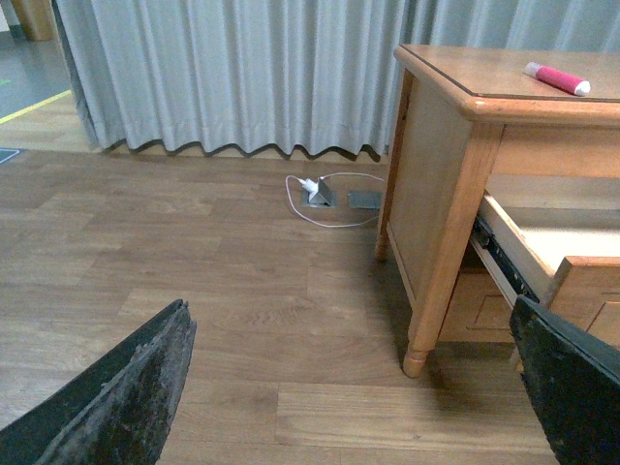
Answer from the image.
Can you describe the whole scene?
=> A wooden desk with an open drawer stands on the right, with a pink and white cylindrical object lying on top. Behind it, a light grey curtain hangs over a brown wood-plank floor, where a white cable lies near a metallic floor fitting. Two dark gripper fingers reach in from the lower left and right edges.
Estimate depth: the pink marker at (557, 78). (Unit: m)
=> 0.444 m
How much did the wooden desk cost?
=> I can't tell the desk's price from this photo.
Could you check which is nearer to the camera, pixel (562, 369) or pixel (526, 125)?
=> pixel (562, 369)
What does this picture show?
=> It shows a room with a wood-plank floor, a pale curtain at the back, and a wooden desk with an open drawer on the right.
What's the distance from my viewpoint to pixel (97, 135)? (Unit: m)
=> 1.522 m
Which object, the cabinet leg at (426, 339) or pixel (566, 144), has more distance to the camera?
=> the cabinet leg at (426, 339)
